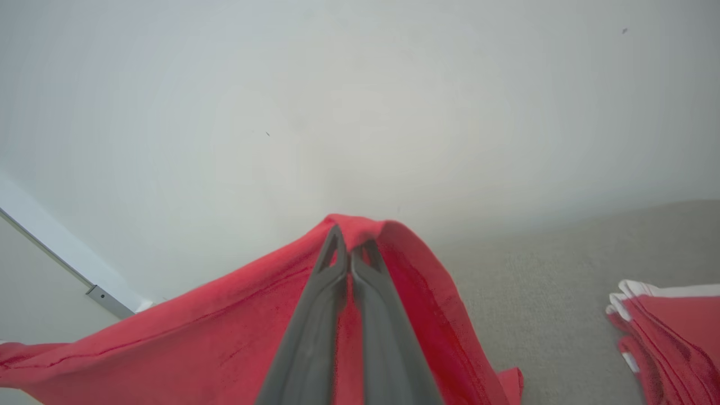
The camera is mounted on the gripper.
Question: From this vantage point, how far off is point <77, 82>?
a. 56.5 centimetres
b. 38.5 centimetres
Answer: a

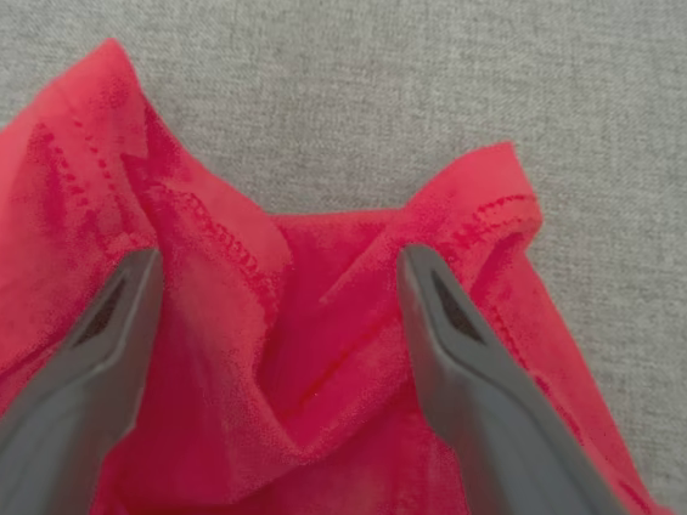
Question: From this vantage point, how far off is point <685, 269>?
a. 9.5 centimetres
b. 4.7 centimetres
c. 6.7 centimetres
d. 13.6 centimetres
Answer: d

